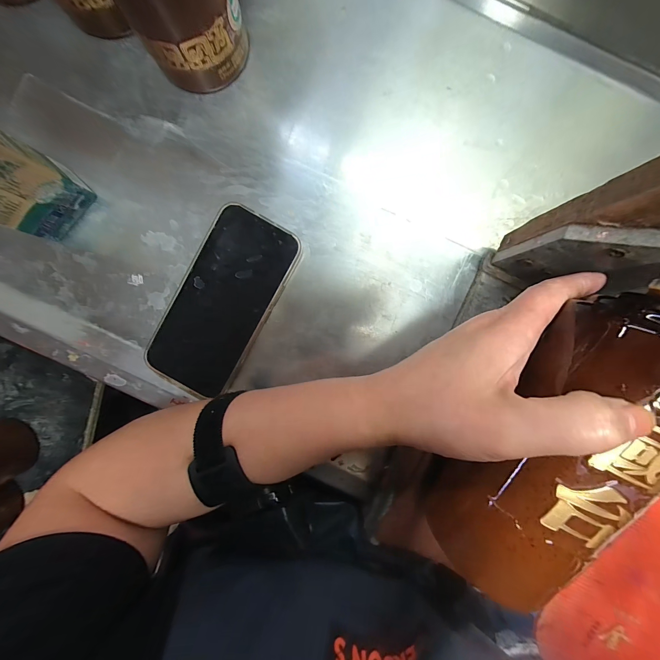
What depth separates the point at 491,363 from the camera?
14.0cm

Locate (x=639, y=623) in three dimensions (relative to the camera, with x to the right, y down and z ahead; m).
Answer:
(0.273, 0.259, 0.259)

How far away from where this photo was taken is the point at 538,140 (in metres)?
0.249

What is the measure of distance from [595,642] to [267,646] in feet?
0.976

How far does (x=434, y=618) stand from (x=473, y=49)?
0.426 meters

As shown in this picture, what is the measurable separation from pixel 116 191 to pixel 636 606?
1.923 feet

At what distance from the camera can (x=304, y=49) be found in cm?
25.1

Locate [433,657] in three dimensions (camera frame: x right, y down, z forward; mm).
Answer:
(58, 182, 164)

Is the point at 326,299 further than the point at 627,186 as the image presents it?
Yes

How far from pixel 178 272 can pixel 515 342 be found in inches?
10.11

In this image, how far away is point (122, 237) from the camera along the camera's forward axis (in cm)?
25.4

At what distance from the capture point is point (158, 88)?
0.253 m

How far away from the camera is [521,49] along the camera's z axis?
0.797 ft

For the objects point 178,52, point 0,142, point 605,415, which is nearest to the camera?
point 605,415

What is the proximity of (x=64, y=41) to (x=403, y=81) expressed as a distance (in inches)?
11.66

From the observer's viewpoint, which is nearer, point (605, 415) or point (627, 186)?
point (605, 415)

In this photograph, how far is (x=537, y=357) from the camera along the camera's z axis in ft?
0.524

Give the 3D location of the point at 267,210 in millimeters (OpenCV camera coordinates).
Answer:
(-54, -102, 252)

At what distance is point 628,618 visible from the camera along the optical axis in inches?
10.20

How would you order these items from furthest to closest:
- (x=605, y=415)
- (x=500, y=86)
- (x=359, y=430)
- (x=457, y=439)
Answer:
(x=500, y=86) → (x=359, y=430) → (x=457, y=439) → (x=605, y=415)

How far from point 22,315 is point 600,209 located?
420 mm

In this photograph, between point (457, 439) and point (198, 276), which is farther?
point (198, 276)

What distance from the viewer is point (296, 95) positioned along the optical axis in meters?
0.253
